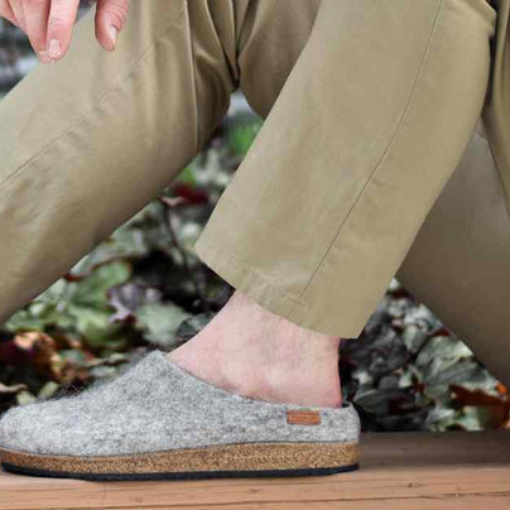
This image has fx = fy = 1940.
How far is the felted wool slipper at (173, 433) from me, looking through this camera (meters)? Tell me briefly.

It's about 1.53 m away.

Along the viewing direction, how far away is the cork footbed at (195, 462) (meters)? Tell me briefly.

Roughly 1.54 m from the viewpoint.

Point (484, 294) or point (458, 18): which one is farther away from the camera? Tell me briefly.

Point (484, 294) is the farther one.

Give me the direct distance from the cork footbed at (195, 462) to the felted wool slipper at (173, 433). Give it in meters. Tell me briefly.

0.03 m

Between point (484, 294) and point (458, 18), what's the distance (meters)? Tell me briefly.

I'd say 0.33 m.

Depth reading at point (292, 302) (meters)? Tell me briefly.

It's about 1.49 m away.

